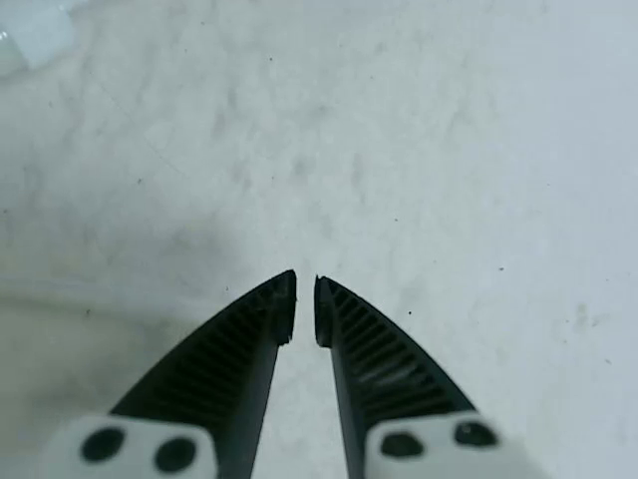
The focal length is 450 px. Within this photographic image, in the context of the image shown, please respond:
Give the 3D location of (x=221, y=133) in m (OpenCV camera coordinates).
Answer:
(-0.048, -0.048, 0.204)

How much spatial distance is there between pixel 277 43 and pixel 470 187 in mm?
133

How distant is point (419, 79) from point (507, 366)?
0.170 metres

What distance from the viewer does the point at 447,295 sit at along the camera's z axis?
0.245 m

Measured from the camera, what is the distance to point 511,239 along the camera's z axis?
0.271 meters

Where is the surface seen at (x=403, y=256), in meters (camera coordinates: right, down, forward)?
(0.040, 0.009, 0.238)

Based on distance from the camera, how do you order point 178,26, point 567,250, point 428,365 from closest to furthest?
point 428,365 → point 178,26 → point 567,250

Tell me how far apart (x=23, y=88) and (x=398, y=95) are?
0.175 metres

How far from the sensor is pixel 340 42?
0.782ft

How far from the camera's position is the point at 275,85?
0.219m

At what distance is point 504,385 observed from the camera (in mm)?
249

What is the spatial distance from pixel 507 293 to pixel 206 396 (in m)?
0.215

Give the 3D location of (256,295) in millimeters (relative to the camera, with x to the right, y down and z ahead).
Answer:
(-20, 15, 123)

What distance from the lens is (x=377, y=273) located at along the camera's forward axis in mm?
230

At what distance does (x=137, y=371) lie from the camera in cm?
18.0

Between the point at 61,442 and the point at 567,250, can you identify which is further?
the point at 567,250

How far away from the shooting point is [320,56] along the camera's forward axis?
0.762ft

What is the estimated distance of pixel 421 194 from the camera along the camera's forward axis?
0.248 meters

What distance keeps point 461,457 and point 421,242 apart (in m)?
0.173

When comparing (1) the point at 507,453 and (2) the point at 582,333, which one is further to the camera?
(2) the point at 582,333

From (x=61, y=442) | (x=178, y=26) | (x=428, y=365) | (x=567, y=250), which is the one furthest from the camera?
(x=567, y=250)

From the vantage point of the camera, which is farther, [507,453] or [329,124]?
[329,124]
